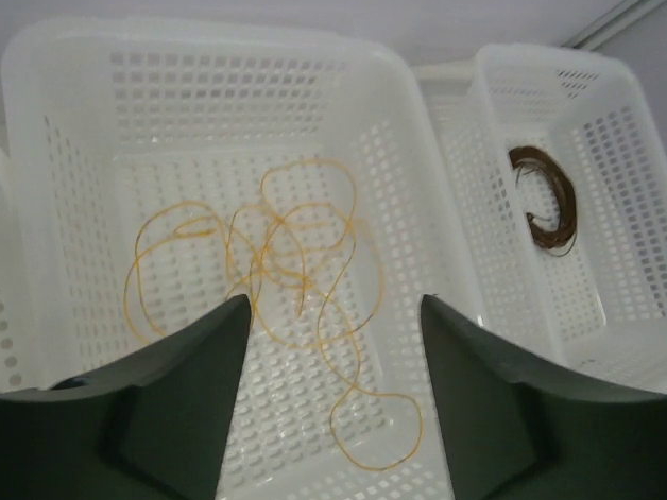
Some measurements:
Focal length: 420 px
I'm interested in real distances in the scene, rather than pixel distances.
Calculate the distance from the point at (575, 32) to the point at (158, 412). 716 mm
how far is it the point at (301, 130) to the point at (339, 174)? 52 mm
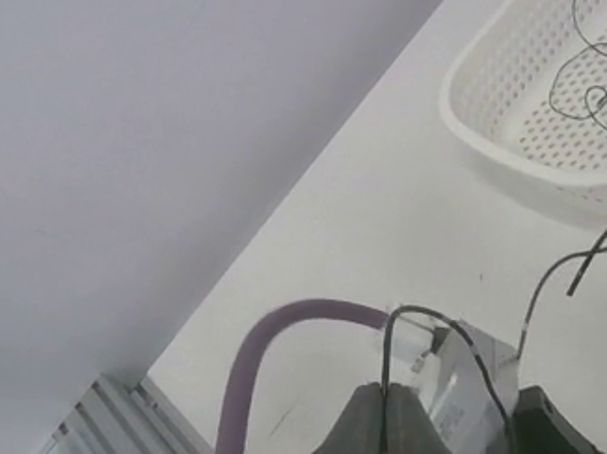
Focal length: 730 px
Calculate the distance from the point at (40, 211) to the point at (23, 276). 70 mm
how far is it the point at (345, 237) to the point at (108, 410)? 328 mm
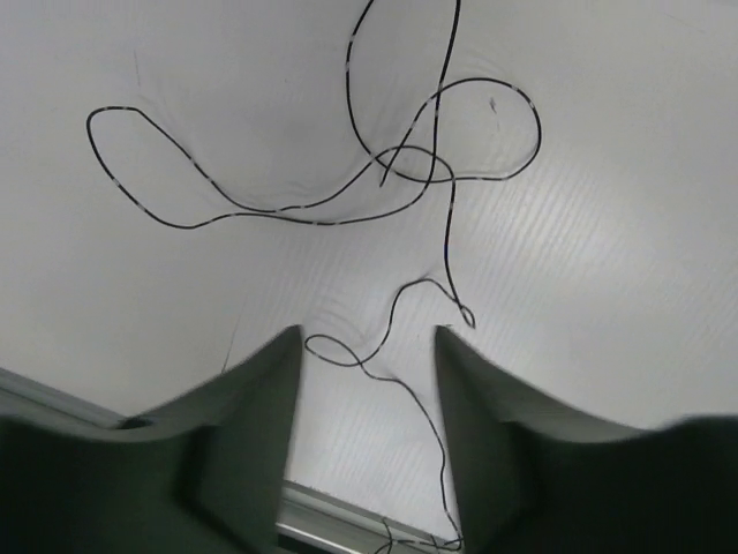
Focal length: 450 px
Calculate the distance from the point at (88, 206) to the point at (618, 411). 340 mm
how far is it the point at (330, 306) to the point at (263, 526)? 177 mm
